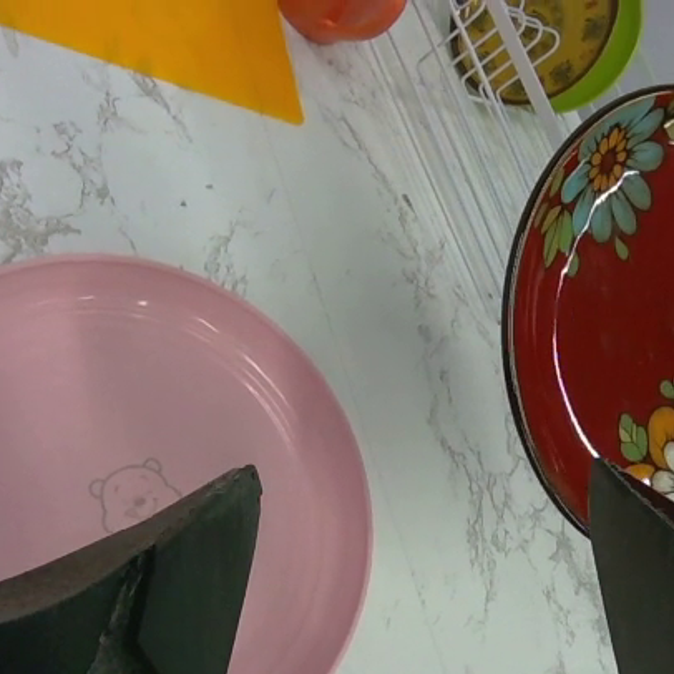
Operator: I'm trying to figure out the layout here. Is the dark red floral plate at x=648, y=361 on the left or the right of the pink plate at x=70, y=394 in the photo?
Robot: right
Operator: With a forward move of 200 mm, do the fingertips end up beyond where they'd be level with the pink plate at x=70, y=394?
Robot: yes
